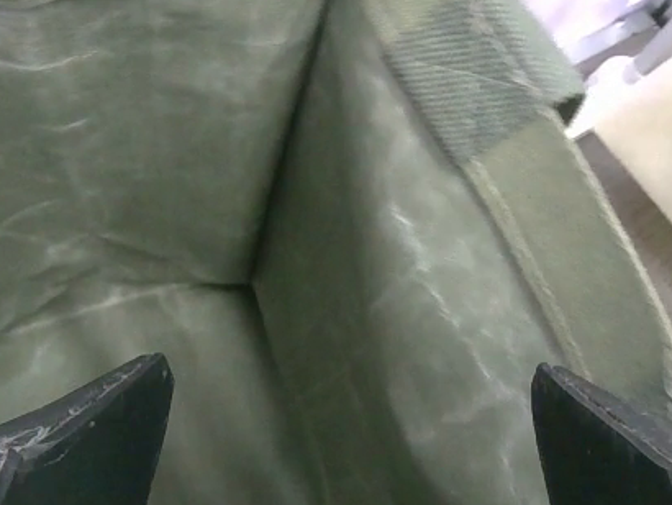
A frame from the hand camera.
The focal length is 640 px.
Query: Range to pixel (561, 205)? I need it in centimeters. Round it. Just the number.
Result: 17
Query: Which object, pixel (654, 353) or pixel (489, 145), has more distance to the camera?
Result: pixel (489, 145)
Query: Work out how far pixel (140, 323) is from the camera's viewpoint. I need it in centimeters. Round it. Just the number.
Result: 40
